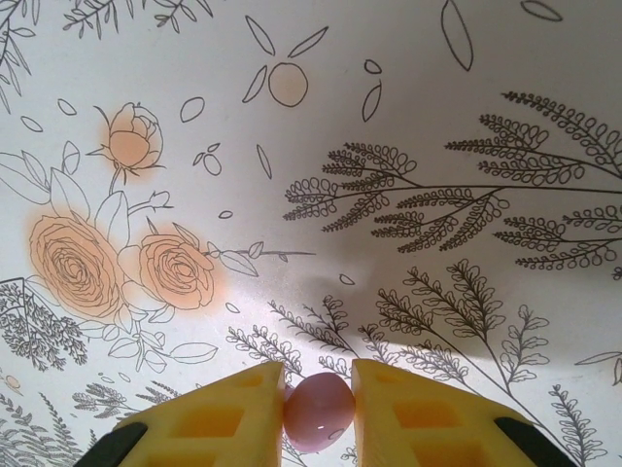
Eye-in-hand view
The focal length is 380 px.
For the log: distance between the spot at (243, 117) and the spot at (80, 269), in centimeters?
About 8.4 centimeters.
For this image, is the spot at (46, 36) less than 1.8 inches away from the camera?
Nope.
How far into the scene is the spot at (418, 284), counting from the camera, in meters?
About 0.092 meters.
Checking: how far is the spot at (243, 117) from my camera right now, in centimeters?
About 8.9 centimeters.
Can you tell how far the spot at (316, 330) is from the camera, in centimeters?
About 10.7 centimeters.
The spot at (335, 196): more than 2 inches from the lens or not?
Yep.
